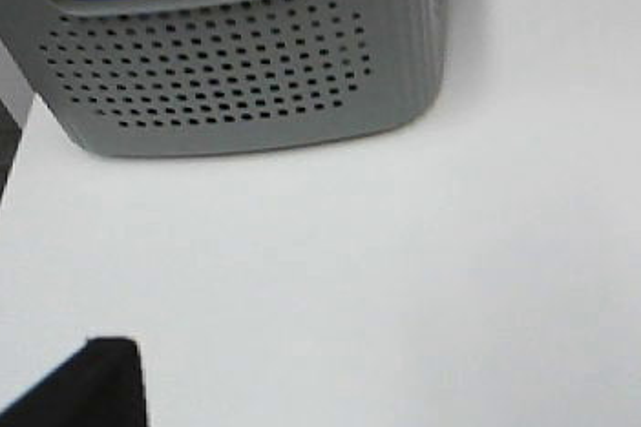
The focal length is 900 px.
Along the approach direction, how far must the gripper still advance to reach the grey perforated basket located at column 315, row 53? 35.5 centimeters.
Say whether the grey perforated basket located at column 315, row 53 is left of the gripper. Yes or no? Yes.
